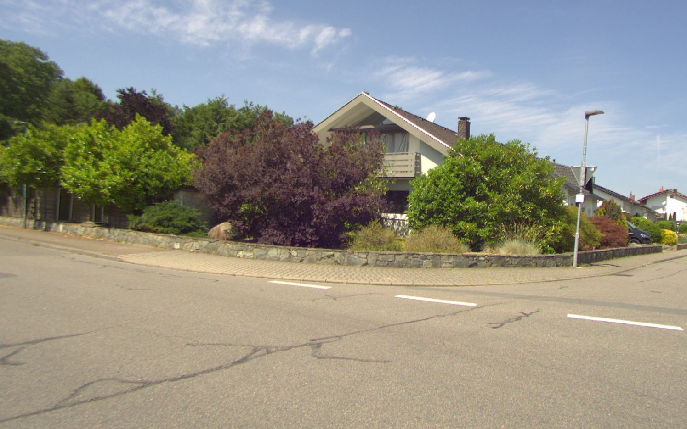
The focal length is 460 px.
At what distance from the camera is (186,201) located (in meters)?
17.9

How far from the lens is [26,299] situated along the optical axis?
7.00 meters

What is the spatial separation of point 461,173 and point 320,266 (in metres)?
8.64

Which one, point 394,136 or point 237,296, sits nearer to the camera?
point 237,296

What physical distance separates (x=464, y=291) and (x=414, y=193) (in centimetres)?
1044

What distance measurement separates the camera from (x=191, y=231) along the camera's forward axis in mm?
16740

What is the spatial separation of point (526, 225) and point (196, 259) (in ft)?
39.5

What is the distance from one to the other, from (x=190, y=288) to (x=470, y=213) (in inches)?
467

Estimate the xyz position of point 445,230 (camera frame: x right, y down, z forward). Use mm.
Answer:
(3437, 507, 15195)

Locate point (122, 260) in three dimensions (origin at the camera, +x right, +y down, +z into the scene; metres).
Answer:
(-6.00, 1.22, 12.73)

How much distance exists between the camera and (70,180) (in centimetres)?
1853

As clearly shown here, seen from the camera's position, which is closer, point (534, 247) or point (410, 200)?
point (534, 247)

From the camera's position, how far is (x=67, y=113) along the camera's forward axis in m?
57.3

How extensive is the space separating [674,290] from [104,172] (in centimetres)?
1799

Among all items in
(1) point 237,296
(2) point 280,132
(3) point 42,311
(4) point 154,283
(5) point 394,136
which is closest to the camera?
(3) point 42,311

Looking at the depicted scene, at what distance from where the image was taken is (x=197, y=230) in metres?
16.9

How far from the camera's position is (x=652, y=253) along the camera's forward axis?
914 inches

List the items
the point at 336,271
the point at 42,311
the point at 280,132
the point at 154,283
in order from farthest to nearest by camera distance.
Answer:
1. the point at 280,132
2. the point at 336,271
3. the point at 154,283
4. the point at 42,311

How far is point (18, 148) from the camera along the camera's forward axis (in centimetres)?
2008

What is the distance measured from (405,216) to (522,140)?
711 cm

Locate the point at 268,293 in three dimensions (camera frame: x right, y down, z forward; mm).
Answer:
(-1323, 1348, 8144)

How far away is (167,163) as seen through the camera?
58.8 feet

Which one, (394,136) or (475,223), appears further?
(394,136)
